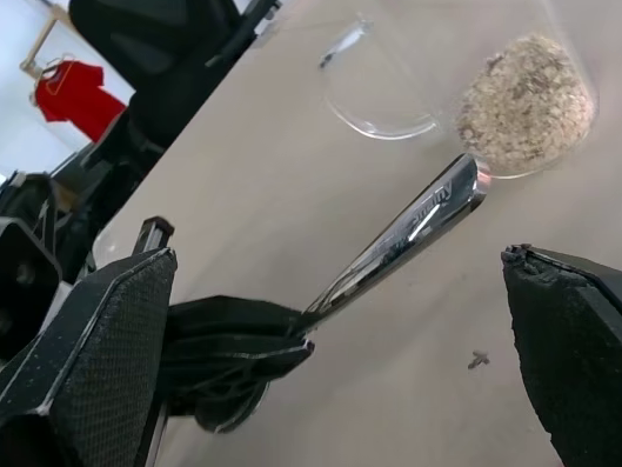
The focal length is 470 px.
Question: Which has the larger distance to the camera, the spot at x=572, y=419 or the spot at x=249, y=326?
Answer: spot at x=249, y=326

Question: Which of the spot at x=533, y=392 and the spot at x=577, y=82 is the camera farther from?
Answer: spot at x=577, y=82

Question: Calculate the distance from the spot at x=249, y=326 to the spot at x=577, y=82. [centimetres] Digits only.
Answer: 16.5

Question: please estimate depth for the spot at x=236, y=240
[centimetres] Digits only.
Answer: 35.0

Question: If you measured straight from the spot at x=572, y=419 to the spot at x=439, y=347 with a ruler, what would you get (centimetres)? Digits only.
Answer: 10.8

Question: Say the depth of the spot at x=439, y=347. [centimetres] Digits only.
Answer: 18.1

